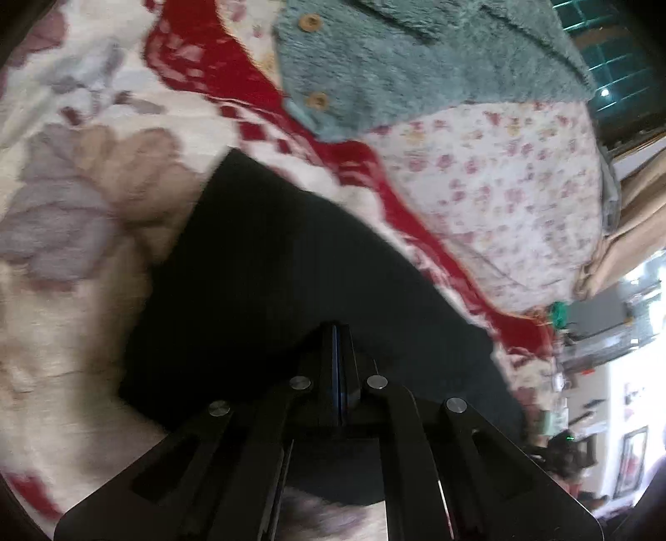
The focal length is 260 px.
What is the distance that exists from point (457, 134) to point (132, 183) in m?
0.410

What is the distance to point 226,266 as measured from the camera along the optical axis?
10.4cm

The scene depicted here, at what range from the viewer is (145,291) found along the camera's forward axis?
86 millimetres

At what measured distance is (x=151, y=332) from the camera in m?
0.083

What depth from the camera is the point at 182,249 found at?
9.9cm

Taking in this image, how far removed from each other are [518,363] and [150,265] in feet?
2.627

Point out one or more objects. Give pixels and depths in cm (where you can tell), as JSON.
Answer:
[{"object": "small-flowered quilt", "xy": [499, 199], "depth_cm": 40.1}, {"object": "teal fleece garment", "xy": [416, 66], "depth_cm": 23.8}, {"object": "black pants", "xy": [291, 266]}, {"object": "plush floral blanket", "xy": [75, 291]}]

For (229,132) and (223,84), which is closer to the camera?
(229,132)

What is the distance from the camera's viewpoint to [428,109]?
272 mm

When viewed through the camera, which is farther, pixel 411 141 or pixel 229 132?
pixel 411 141

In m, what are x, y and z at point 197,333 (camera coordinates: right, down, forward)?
(-0.054, 0.025, 0.094)

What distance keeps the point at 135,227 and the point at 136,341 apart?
0.169 feet

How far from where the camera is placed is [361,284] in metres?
0.131

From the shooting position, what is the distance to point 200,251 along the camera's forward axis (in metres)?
0.101

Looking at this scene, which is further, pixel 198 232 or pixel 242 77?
pixel 242 77

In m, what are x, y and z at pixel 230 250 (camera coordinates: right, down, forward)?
(-0.043, -0.009, 0.105)

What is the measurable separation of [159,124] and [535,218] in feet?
2.336

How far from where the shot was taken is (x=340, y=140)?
286mm
